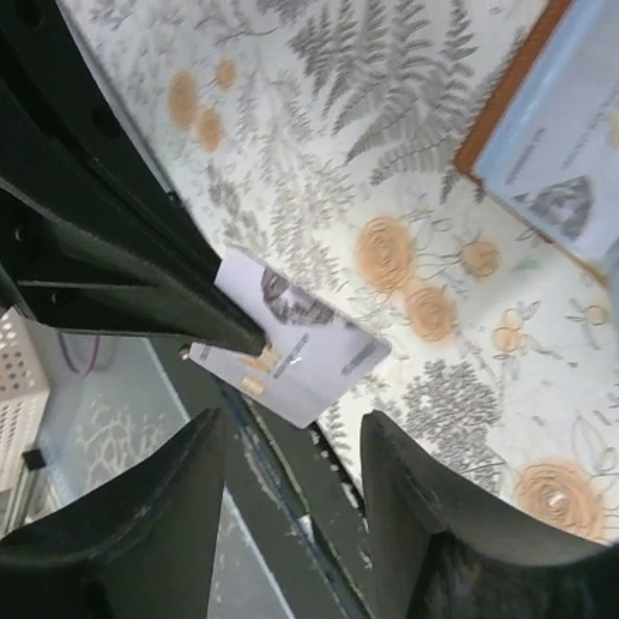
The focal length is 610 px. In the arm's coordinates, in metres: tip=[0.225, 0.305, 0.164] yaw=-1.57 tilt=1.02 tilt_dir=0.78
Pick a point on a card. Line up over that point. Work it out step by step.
Card: at (322, 353)
Spot straight below the gripper: (584, 332)
Offset right in the picture ≈ -0.024 m
Offset up in the picture ≈ 0.007 m (as if seen from straight overhead; perspective puts the point's pixel below the landing spot)
Picture right, in the arm's axes = (cos(yaw), sin(yaw)) = (cos(-1.57), sin(-1.57)) = (0.001, -1.000)
Picture up, in the arm's axes = (-sin(yaw), cos(yaw)) = (1.000, 0.001)
Move = offset right · picture right + offset up · picture up = -0.024 · (0.001, -1.000) + 0.007 · (1.000, 0.001) = (0.007, 0.024) m
New position = tip + move = (0.225, 0.305) + (0.007, 0.024) = (0.232, 0.329) m
Length of the move = √(0.007² + 0.024²) = 0.025 m
Lined up before moving (within 0.02 m)? 0.025 ≥ 0.02, so no
